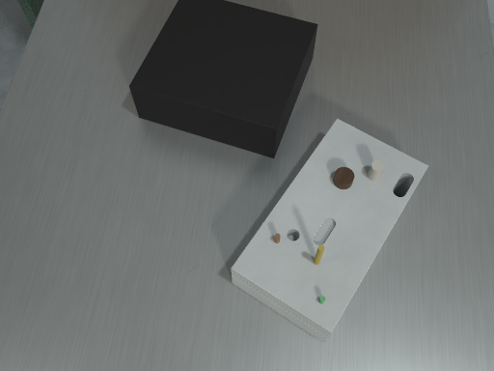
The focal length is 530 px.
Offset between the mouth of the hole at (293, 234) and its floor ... 1.6 cm
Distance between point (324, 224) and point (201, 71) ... 22.6 cm
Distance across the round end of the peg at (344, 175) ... 2.1 cm
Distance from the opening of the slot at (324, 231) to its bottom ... 0.4 cm
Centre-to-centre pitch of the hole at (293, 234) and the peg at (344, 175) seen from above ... 8.2 cm
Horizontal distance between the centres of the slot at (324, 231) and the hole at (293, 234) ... 3.2 cm
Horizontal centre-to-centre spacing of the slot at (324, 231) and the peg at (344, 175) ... 6.2 cm
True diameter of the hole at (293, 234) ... 1.3 cm
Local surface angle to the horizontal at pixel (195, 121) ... 90°
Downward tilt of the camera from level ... 62°
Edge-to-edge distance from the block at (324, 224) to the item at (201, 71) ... 4.4 cm
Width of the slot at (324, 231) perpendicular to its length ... 1.3 cm
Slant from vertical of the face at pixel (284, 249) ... 90°
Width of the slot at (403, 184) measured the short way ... 1.4 cm
